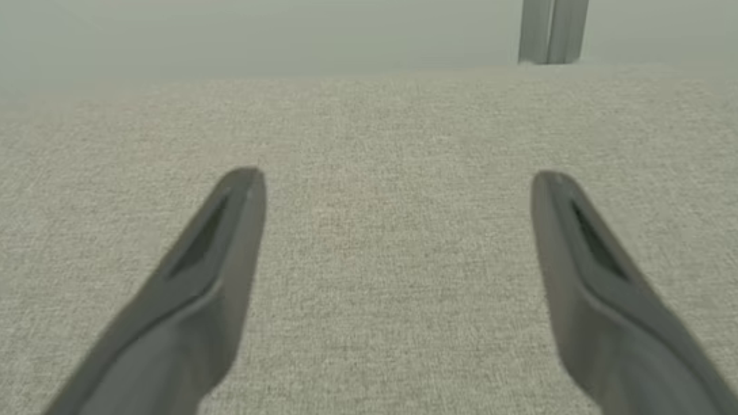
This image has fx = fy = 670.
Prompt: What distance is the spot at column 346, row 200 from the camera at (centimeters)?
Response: 32.6 cm

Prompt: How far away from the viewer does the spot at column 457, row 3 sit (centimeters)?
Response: 73.2 cm

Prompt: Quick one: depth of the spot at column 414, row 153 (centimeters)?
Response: 35.7 cm

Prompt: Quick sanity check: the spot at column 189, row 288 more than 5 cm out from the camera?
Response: yes

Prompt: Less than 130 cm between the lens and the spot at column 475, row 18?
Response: yes

